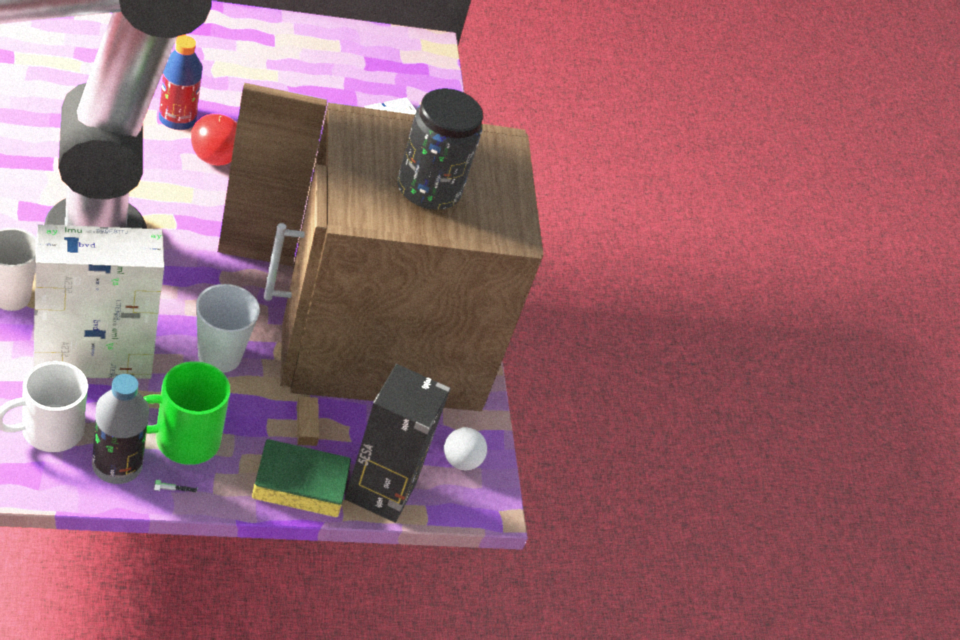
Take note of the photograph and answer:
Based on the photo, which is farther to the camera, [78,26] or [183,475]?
[78,26]

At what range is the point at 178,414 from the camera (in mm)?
1799

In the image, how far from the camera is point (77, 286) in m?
1.787

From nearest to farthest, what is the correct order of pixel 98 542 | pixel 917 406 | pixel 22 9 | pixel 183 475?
1. pixel 22 9
2. pixel 183 475
3. pixel 98 542
4. pixel 917 406

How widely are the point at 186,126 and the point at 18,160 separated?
26.1 centimetres

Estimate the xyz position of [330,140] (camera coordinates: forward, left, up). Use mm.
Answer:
(1868, 190, 229)

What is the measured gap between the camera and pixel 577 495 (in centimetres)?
288.9

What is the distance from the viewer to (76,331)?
72.81 inches

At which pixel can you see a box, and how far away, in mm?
[98, 298], 1810 mm

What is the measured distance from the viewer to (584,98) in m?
3.727

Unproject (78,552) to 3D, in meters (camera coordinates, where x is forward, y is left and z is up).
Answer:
(2.548, 0.697, -0.404)

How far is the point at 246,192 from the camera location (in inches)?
79.89

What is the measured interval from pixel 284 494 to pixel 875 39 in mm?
2947

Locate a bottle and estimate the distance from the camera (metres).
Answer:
[120,432], 1.749 metres

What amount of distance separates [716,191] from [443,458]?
1822mm

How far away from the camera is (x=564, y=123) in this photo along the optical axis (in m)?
3.642

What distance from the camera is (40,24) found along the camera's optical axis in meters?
2.354

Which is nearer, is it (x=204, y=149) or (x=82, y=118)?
(x=82, y=118)

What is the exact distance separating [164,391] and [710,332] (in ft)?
5.677
